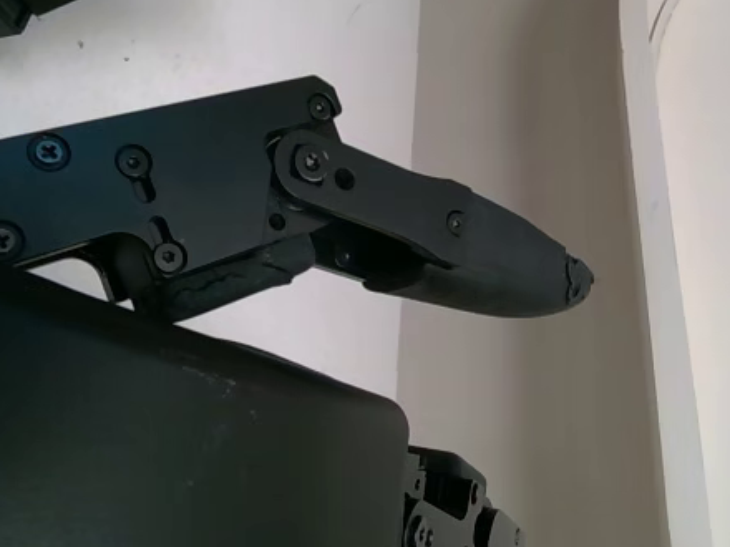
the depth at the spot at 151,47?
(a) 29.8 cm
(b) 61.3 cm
(a) 29.8 cm
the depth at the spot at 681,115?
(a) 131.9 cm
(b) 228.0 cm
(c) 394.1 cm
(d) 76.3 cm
(d) 76.3 cm
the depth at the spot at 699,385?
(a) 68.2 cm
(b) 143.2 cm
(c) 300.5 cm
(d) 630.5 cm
(a) 68.2 cm
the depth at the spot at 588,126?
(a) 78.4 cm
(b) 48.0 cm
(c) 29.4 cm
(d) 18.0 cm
(a) 78.4 cm
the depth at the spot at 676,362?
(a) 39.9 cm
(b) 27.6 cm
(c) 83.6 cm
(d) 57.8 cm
(d) 57.8 cm
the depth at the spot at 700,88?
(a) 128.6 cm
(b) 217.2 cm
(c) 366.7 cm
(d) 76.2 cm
(d) 76.2 cm
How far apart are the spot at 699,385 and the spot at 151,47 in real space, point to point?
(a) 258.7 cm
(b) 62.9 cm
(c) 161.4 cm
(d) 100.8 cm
(b) 62.9 cm
